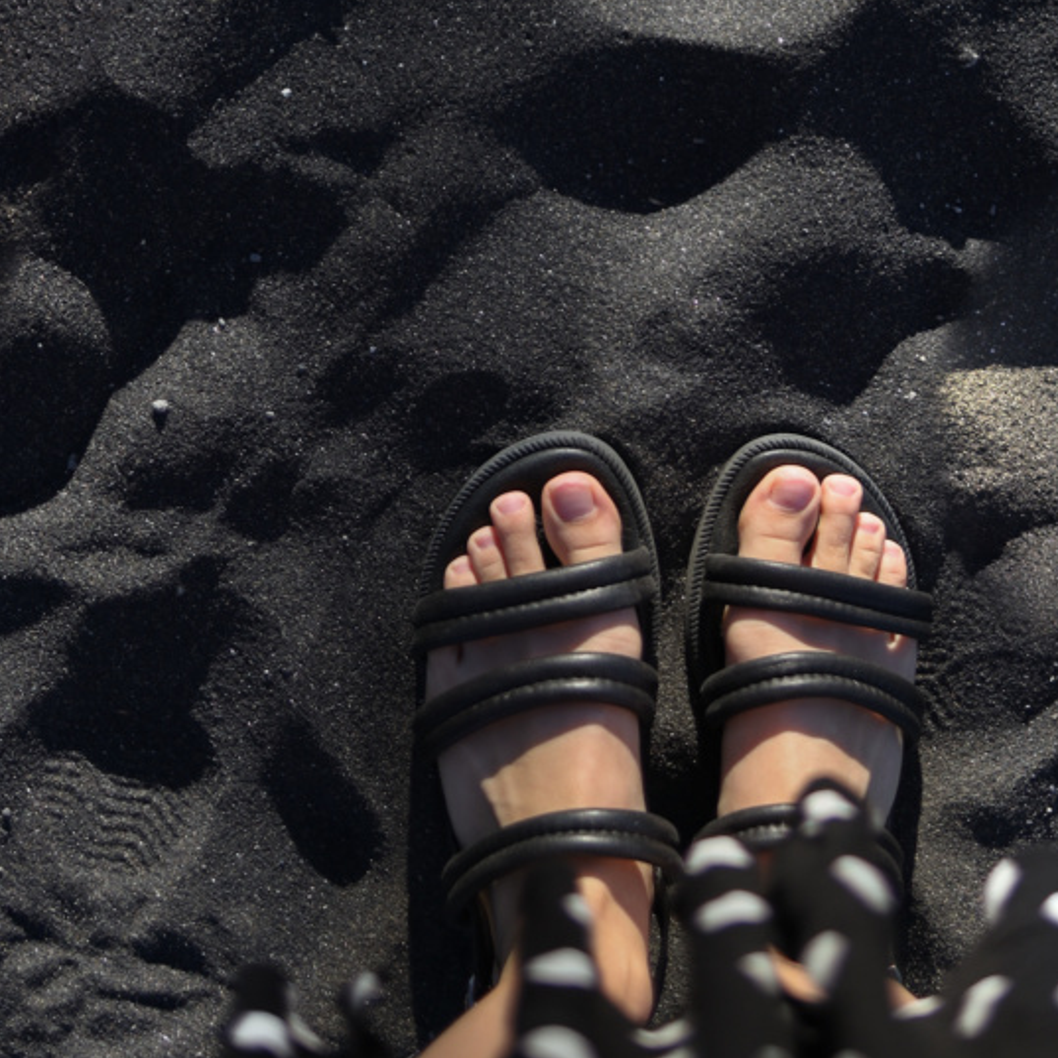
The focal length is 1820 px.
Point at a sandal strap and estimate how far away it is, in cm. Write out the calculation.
Position in the image: (534, 599)
Edges: (414, 629), (653, 572)
Apparent span = sqrt((653 - 414)^2 + (629 - 572)^2) = 246 px
True span ≈ 10.3 cm
Distance from the camera = focal length * true span / apparent span = 1820 * 10.3 / 246 = 76.2 cm
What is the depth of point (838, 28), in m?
0.754
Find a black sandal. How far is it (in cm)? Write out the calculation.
Position in the image: (542, 672)
Edges: (487, 988), (542, 434)
Apparent span = sqrt((542 - 487)^2 + (988 - 434)^2) = 557 px
True span ≈ 23.5 cm
Distance from the camera = focal length * true span / apparent span = 1820 * 23.5 / 557 = 76.8 cm
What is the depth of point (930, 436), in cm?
78.1
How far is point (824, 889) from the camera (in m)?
0.670
